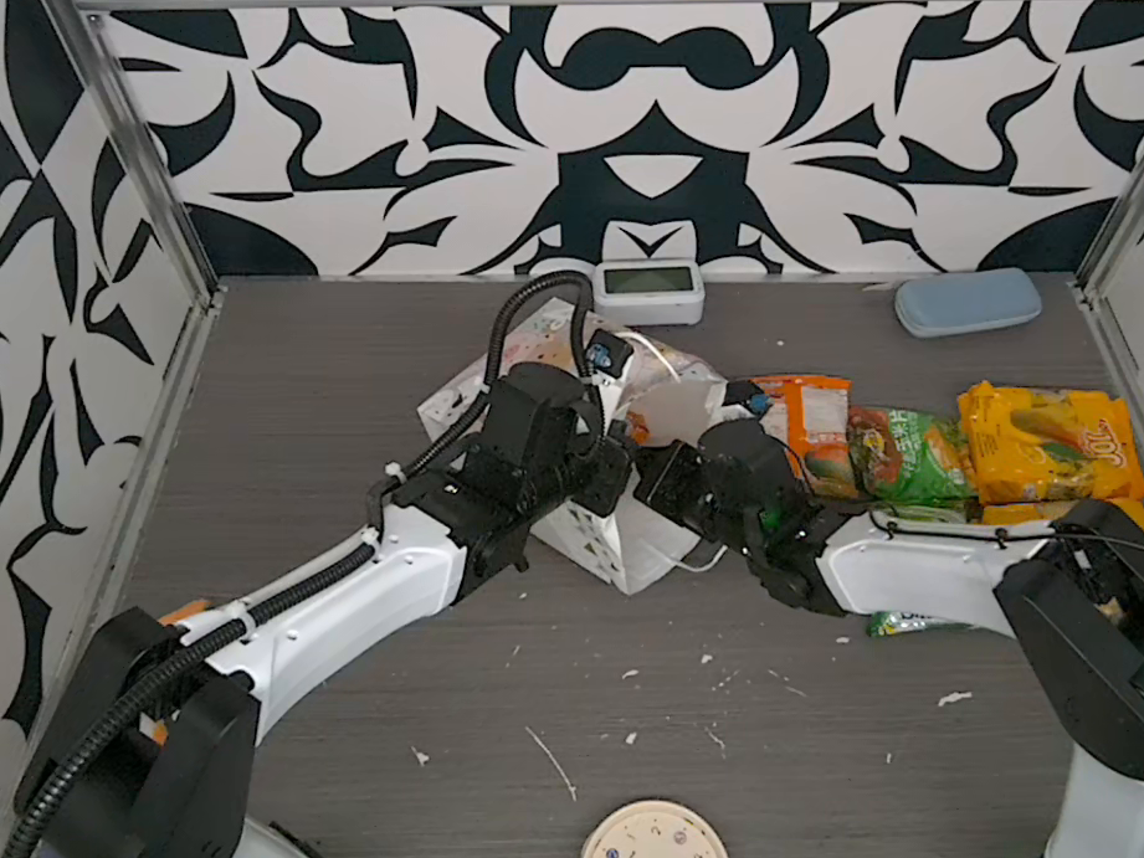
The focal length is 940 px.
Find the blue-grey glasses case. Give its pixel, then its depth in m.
(927, 306), 1.175 m
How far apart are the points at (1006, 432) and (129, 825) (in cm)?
88.7
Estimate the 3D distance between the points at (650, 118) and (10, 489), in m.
0.771
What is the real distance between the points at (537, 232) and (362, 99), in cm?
27.6
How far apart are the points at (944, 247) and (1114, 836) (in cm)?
82.0
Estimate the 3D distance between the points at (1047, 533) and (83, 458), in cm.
95.0
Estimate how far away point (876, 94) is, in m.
1.081
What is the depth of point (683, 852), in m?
0.778
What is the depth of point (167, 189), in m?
1.145
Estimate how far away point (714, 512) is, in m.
0.815
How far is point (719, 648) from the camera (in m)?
0.920
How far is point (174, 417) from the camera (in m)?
1.153
